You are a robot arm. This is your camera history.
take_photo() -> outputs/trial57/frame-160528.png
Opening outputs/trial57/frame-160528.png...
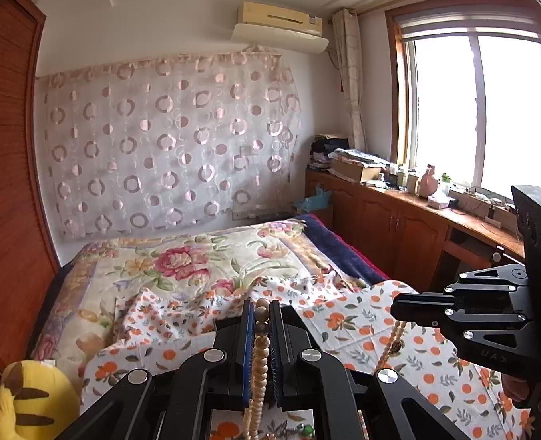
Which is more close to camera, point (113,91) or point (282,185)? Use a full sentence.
Looking at point (113,91) and point (282,185), the camera sits closer to point (113,91).
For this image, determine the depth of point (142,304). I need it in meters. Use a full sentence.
The distance between the camera and point (142,304) comes out to 0.76 m.
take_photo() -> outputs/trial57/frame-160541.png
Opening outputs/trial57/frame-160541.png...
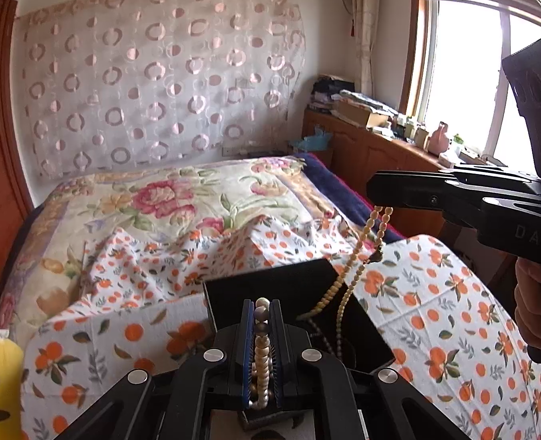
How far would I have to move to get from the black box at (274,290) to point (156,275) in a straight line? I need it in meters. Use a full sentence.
Taking depth into account, the black box at (274,290) and point (156,275) are 0.48 m apart.
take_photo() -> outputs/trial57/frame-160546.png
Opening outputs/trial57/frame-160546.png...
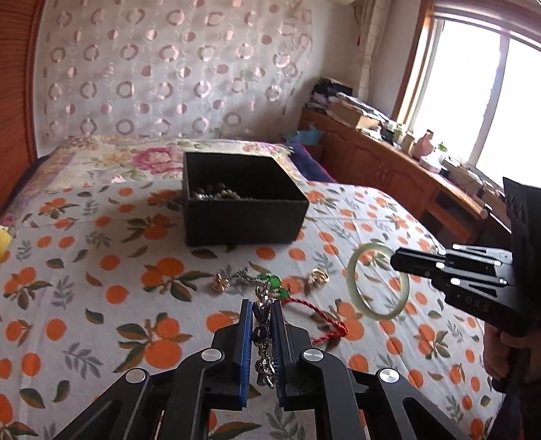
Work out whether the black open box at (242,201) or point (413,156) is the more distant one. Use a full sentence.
Of the black open box at (242,201) and point (413,156), the one sitting further away is point (413,156).
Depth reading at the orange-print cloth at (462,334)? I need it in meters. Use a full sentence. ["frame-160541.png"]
The image puts the orange-print cloth at (462,334) at a depth of 0.23 m.
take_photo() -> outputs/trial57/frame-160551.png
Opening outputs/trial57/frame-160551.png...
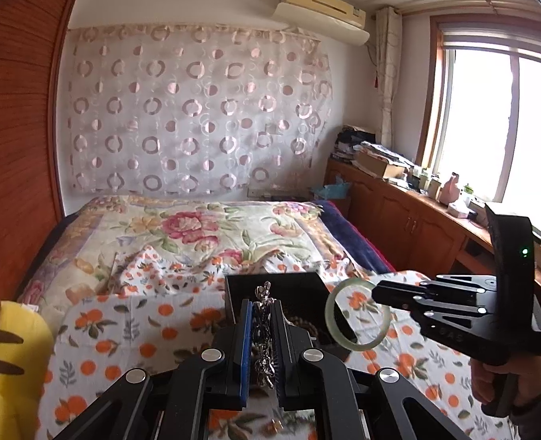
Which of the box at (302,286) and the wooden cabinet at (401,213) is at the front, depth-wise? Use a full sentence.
Comparing the box at (302,286) and the wooden cabinet at (401,213), the smaller distance from the camera belongs to the box.
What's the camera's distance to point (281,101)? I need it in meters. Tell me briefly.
Point (281,101) sits 1.95 m from the camera.
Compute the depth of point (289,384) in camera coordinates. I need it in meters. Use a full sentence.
From where the picture was taken, point (289,384) is about 0.07 m away.
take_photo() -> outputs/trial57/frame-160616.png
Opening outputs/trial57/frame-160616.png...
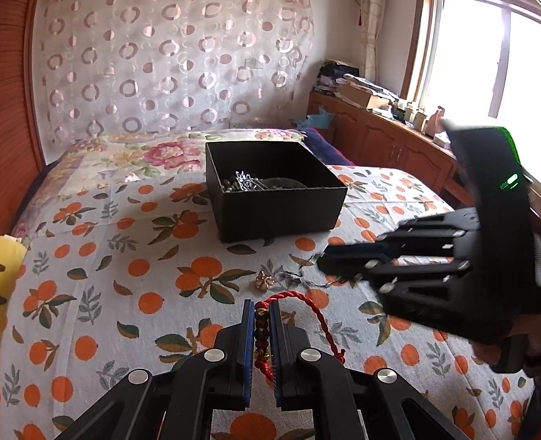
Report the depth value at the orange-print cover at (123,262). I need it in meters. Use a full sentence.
Along the camera's viewing axis, the orange-print cover at (123,262) is 0.20 m out.
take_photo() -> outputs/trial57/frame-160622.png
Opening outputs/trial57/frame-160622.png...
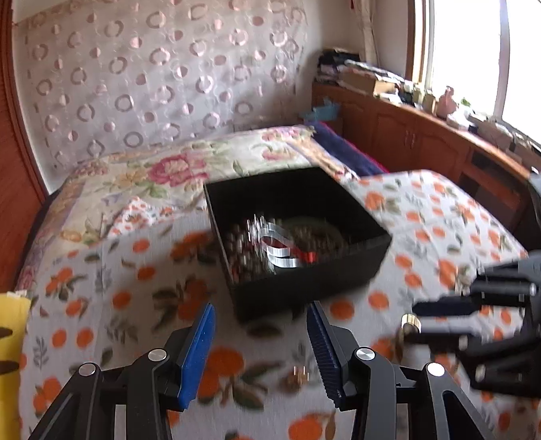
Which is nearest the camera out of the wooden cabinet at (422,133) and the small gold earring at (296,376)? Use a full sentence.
Of the wooden cabinet at (422,133) and the small gold earring at (296,376), the shallower in depth is the small gold earring.
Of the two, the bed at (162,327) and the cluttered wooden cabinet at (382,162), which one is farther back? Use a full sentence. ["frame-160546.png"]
Of the pair the bed at (162,327) and the cluttered wooden cabinet at (382,162), the one farther out is the cluttered wooden cabinet.
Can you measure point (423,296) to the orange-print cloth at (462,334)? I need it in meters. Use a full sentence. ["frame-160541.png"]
The orange-print cloth at (462,334) lies at a distance from point (423,296) of about 0.08 m.
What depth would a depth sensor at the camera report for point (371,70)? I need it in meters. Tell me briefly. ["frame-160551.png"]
From the lens, point (371,70) is about 2.04 m away.
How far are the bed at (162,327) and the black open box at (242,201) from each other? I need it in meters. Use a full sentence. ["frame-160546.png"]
The segment joining the bed at (162,327) and the black open box at (242,201) has a length of 0.13 m.
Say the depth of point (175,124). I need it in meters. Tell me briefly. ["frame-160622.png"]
From the lens, point (175,124) is about 1.79 m away.
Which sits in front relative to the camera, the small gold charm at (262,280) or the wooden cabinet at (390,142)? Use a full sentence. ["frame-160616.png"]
Of the small gold charm at (262,280) and the wooden cabinet at (390,142), the one in front from the camera's view is the small gold charm.
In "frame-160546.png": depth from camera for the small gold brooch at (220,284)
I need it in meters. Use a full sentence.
The small gold brooch at (220,284) has a depth from the camera of 0.21 m.
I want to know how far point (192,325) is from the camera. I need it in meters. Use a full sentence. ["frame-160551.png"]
The estimated depth of point (192,325) from the camera is 0.28 m.
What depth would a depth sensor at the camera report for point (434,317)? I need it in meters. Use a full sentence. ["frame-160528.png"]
As far as I can tell, point (434,317) is 0.14 m from the camera.
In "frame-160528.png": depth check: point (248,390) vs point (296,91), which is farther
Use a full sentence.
Of point (248,390) and point (296,91), the one farther from the camera is point (296,91).
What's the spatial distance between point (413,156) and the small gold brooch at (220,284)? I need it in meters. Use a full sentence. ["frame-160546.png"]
Taking depth into account, point (413,156) and the small gold brooch at (220,284) are 1.76 m apart.
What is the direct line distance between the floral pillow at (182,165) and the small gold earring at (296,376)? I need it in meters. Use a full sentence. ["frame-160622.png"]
The real-world distance between the floral pillow at (182,165) and the small gold earring at (296,376) is approximately 1.02 m.
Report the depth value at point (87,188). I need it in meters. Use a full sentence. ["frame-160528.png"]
Relative to the camera, point (87,188) sits at a depth of 1.62 m.
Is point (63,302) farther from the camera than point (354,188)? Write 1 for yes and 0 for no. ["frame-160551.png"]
0
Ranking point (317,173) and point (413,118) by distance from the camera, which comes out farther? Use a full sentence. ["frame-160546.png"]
Between point (317,173) and point (413,118), the more distant from the lens is point (413,118).
